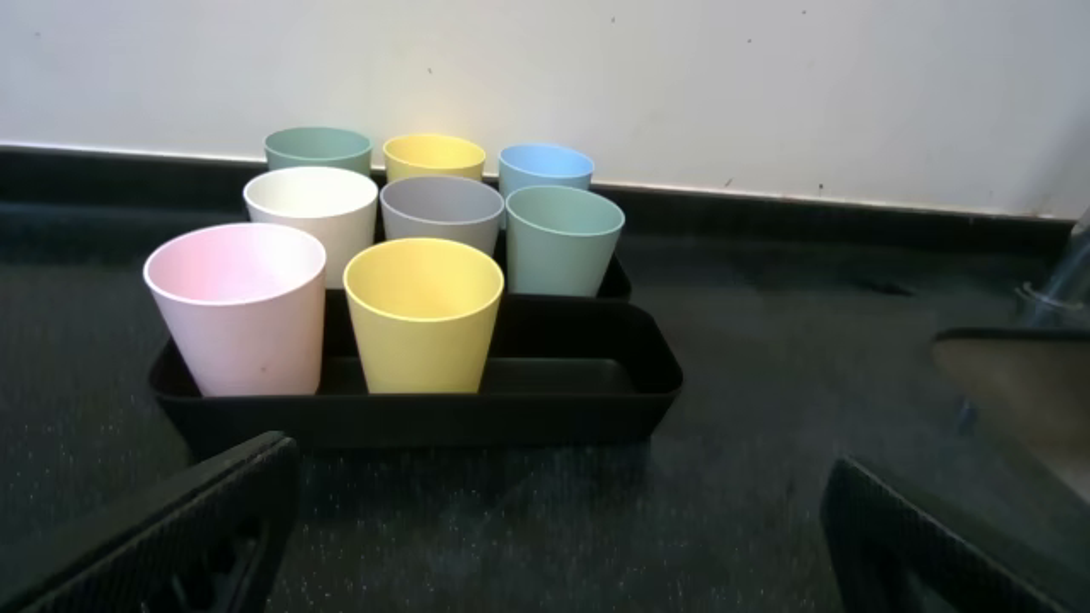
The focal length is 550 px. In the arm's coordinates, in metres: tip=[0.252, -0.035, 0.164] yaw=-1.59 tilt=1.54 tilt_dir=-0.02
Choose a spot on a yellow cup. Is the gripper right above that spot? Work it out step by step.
Yellow cup: pixel (421, 281)
Where the gripper would land: below the picture
Gap right in the picture ≈ -0.066 m
Gap up in the picture ≈ 0.198 m
Picture right, in the arm's axes = (cos(yaw), sin(yaw)) = (cos(-1.59), sin(-1.59)) = (-0.019, -1.000)
Picture up, in the arm's axes = (-sin(yaw), cos(yaw)) = (1.000, -0.019)
Move = gap right * picture right + gap up * picture up = -0.066 * (-0.019, -1.000) + 0.198 * (1.000, -0.019) = (0.199, 0.062) m
Target = tip + move = (0.252, -0.035) + (0.199, 0.062) = (0.451, 0.027) m
Length of the move = sqrt(0.199^2 + 0.062^2) = 0.208 m
Lined up (within 0.02 m)? 0.208 >= 0.02, so no
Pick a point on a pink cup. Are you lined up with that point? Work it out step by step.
Pink cup: pixel (235, 274)
Where the gripper would land: below the picture
Gap right in the picture ≈ -0.153 m
Gap up in the picture ≈ 0.172 m
Picture right, in the arm's axes = (cos(yaw), sin(yaw)) = (cos(-1.59), sin(-1.59)) = (-0.019, -1.000)
Picture up, in the arm's axes = (-sin(yaw), cos(yaw)) = (1.000, -0.019)
Move = gap right * picture right + gap up * picture up = -0.153 * (-0.019, -1.000) + 0.172 * (1.000, -0.019) = (0.175, 0.150) m
Target = tip + move = (0.252, -0.035) + (0.175, 0.150) = (0.427, 0.115) m
Length of the move = sqrt(0.175^2 + 0.150^2) = 0.230 m
Lined up (within 0.02 m)? 0.230 >= 0.02, so no
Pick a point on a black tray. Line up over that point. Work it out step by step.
Black tray: pixel (557, 334)
Where the gripper would land: below the picture
Gap right in the picture ≈ 0.015 m
Gap up in the picture ≈ 0.232 m
Picture right, in the arm's axes = (cos(yaw), sin(yaw)) = (cos(-1.59), sin(-1.59)) = (-0.019, -1.000)
Picture up, in the arm's axes = (-sin(yaw), cos(yaw)) = (1.000, -0.019)
Move = gap right * picture right + gap up * picture up = 0.015 * (-0.019, -1.000) + 0.232 * (1.000, -0.019) = (0.232, -0.019) m
Target = tip + move = (0.252, -0.035) + (0.232, -0.019) = (0.484, -0.054) m
Length of the move = sqrt(0.232^2 + (-0.019)^2) = 0.233 m
Already lined up (within 0.02 m)? 0.233 >= 0.02, so no
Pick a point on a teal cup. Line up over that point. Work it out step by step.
Teal cup: pixel (542, 256)
Where the gripper would land: below the picture
Gap right in the picture ≈ -0.003 m
Gap up in the picture ≈ 0.244 m
Picture right, in the arm's axes = (cos(yaw), sin(yaw)) = (cos(-1.59), sin(-1.59)) = (-0.019, -1.000)
Picture up, in the arm's axes = (-sin(yaw), cos(yaw)) = (1.000, -0.019)
Move = gap right * picture right + gap up * picture up = -0.003 * (-0.019, -1.000) + 0.244 * (1.000, -0.019) = (0.244, -0.002) m
Target = tip + move = (0.252, -0.035) + (0.244, -0.002) = (0.496, -0.037) m
Length of the move = sqrt(0.244^2 + (-0.002)^2) = 0.244 m
Already lined up (within 0.02 m)? 0.244 >= 0.02, so no
